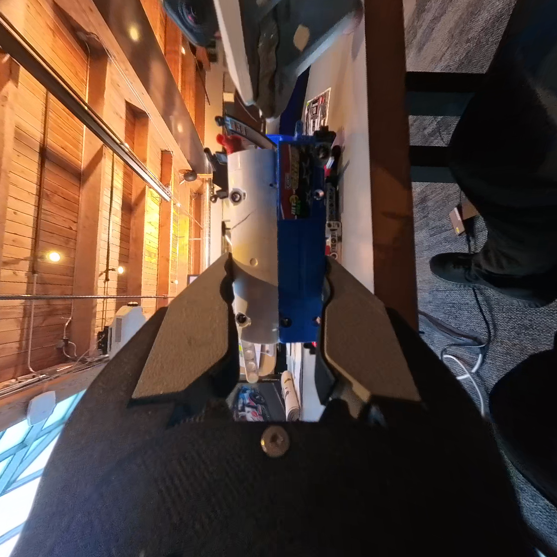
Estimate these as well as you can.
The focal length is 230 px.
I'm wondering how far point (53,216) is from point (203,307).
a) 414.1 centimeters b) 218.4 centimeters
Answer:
a
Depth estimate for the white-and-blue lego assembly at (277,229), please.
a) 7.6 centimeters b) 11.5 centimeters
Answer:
b
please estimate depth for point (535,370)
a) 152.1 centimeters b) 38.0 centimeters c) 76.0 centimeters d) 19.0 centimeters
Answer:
d
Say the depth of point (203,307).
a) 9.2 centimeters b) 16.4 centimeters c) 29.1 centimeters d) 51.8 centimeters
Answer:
a
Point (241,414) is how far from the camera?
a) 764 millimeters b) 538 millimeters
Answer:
a
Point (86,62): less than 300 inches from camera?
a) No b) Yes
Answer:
b
